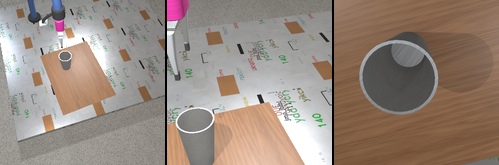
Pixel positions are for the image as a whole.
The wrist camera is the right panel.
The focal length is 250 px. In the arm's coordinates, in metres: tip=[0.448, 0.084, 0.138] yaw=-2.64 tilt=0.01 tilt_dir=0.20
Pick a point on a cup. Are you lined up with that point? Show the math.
Cup: at (399, 75)
Where the gripper would land: (426, 50)
Offset right in the picture ~ -0.034 m
Offset up in the picture ~ -0.034 m
Picture right, in the arm's axes = (cos(yaw), sin(yaw)) = (cos(-2.64), sin(-2.64)) = (-0.877, -0.481)
Picture up, in the arm's axes = (-sin(yaw), cos(yaw)) = (0.481, -0.877)
Move = offset right * picture right + offset up * picture up = -0.034 * (-0.877, -0.481) + (-0.034) * (0.481, -0.877) = (0.013, 0.046) m
Target = tip + move = (0.448, 0.084) + (0.013, 0.046) = (0.461, 0.130) m
Length of the move = sqrt(0.013**2 + 0.046**2) = 0.048 m
Lined up (within 0.02 m)? 0.048 >= 0.02, so no
